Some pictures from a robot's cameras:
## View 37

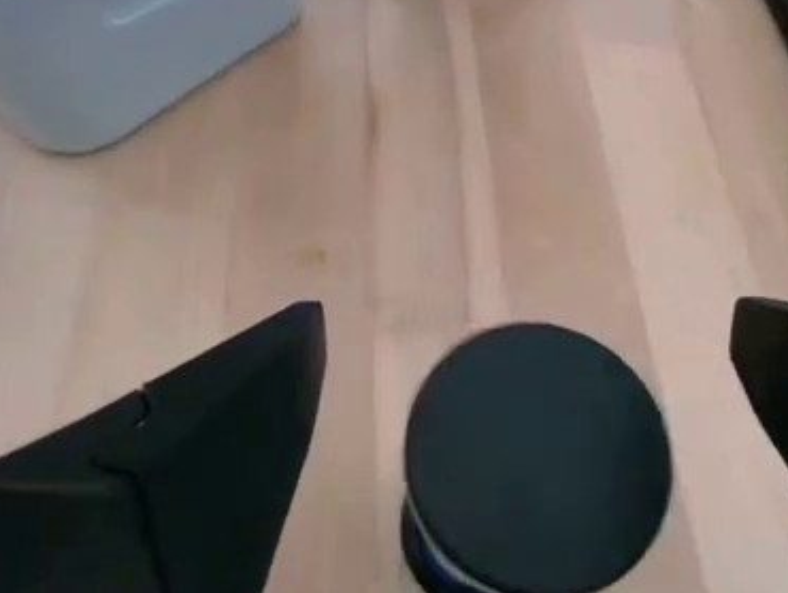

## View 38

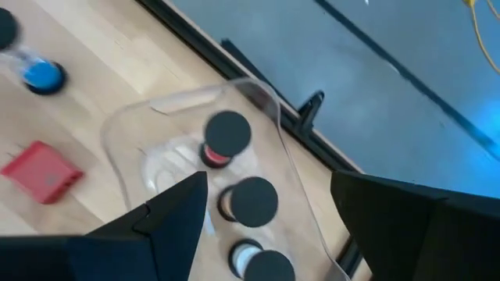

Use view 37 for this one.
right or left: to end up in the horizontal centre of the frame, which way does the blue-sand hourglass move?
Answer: left
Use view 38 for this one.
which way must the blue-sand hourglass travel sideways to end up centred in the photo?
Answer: right
